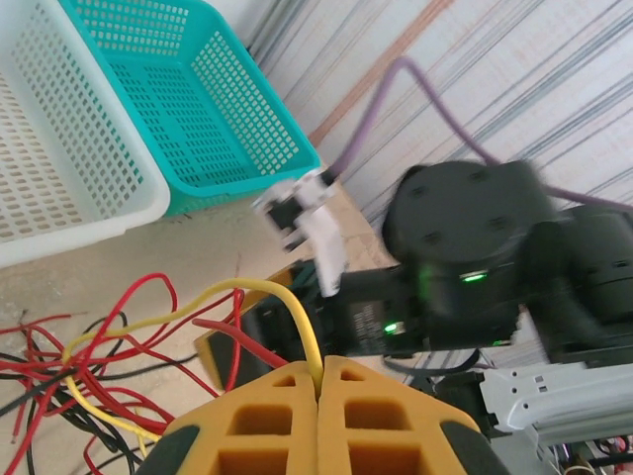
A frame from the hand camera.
**Find the distance between the spot at x=324, y=162 and the camera.**
87.9cm

**Identify the one closer to the camera: the spot at x=416, y=262 or the spot at x=280, y=147.**
The spot at x=416, y=262

**camera to the spot at x=495, y=443 longer than camera to the spot at x=238, y=390?**
Yep

